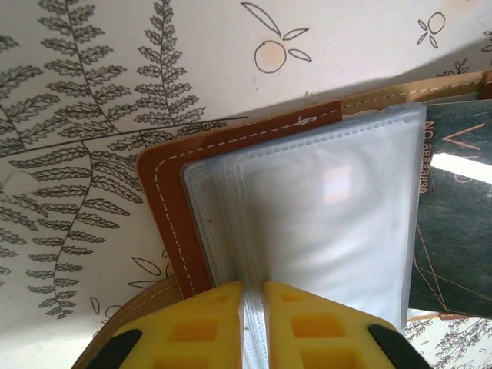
left or right the card holder at (310, 211): right
end effector lateral offset to the pale fern-printed table cover at (106, 80): left by 3.4 cm
the pale fern-printed table cover at (106, 80) depth (from camera): 6.7 cm
depth of the card holder at (310, 211): 8.6 cm
